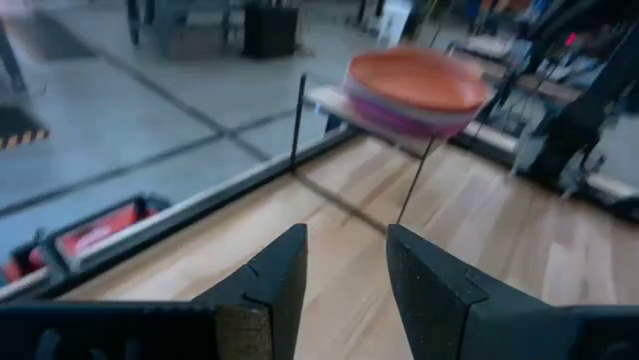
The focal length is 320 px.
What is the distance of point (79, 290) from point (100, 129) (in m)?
2.26

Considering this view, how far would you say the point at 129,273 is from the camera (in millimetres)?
356

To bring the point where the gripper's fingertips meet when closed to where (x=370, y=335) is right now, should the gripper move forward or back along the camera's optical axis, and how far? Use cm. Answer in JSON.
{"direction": "forward", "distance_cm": 23.9}

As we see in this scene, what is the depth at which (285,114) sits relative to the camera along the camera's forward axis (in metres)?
2.80

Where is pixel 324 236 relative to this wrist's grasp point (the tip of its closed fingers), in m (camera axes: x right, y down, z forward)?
(-0.005, 0.056, 0.346)

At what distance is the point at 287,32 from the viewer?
3754 mm

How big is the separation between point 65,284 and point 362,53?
0.47 meters

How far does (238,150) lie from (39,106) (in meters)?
1.46

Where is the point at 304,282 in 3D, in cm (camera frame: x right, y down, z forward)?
(-0.5, 3.0, 9.6)

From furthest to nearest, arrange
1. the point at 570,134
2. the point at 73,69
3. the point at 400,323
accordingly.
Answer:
the point at 73,69 → the point at 570,134 → the point at 400,323

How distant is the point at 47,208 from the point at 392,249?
196.8cm

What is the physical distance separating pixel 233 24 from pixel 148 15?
951 millimetres

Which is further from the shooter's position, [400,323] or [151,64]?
[151,64]

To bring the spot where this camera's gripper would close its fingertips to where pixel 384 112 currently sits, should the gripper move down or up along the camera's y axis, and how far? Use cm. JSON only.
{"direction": "up", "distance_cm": 10.7}

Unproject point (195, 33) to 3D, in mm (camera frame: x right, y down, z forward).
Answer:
(-1502, -1772, 3815)

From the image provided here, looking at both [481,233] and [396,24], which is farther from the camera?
[396,24]

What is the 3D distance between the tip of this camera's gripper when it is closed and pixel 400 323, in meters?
0.30

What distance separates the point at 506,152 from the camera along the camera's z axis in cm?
76.3

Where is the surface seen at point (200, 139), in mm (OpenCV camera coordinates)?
(-851, -303, 2261)

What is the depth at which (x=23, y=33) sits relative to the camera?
326.0cm

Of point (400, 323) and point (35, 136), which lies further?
point (35, 136)

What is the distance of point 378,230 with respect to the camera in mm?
488

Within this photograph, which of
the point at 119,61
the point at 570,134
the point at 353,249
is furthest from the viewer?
the point at 119,61

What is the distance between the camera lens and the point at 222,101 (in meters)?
2.82

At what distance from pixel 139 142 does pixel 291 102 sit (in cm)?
139.2

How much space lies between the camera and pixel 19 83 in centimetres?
245.1

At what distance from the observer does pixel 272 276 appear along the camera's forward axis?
69 mm
